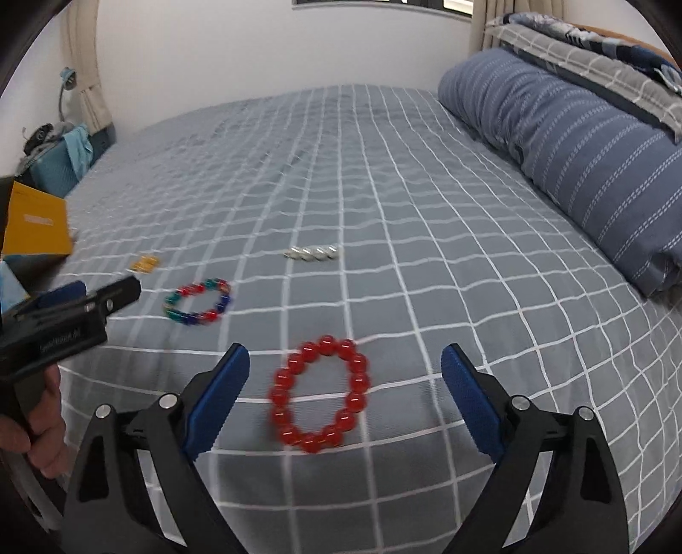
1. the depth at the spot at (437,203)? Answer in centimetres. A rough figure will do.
33 centimetres
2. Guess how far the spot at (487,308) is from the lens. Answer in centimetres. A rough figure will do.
20 centimetres
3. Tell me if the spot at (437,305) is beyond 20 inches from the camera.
Nope
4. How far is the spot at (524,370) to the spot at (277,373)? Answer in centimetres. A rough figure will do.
18 centimetres
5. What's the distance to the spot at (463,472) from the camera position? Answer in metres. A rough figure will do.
0.11 metres
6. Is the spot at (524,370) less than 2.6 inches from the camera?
Nope
